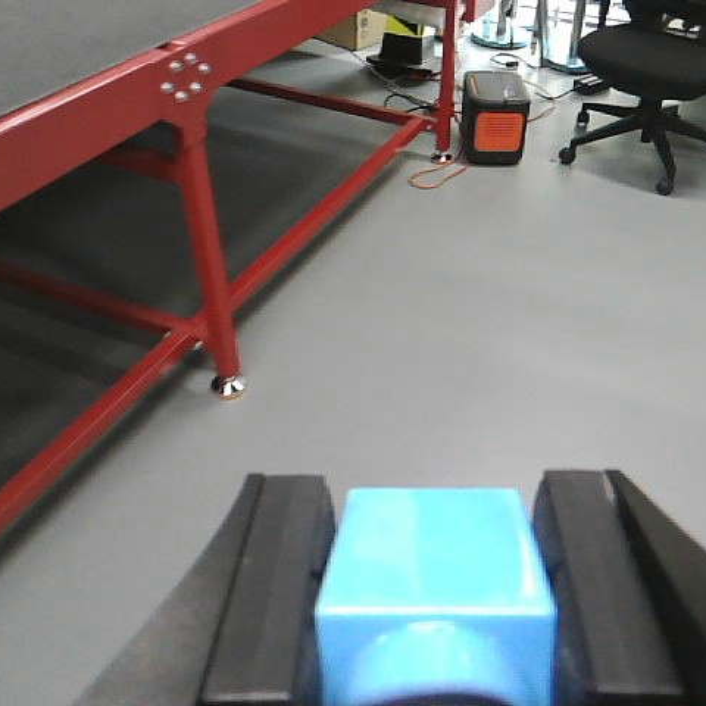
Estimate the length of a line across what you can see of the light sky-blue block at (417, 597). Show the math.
Physical size ≈ 2.8 cm
Opposite edges: (319, 597), (550, 597)
Apparent size = 550 - 319 = 231 px
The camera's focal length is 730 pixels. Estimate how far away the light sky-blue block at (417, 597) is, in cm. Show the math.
Distance from the camera = focal length × physical size / apparent size = 730 × 2.8 / 231 = 8.8 cm
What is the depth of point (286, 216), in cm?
221.6
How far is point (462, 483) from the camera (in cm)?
146.1
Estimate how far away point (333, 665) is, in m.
0.088
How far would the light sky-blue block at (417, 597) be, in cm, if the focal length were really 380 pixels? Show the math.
Distance from the camera = focal length × physical size / apparent size = 380 × 2.8 / 231 = 4.6 cm
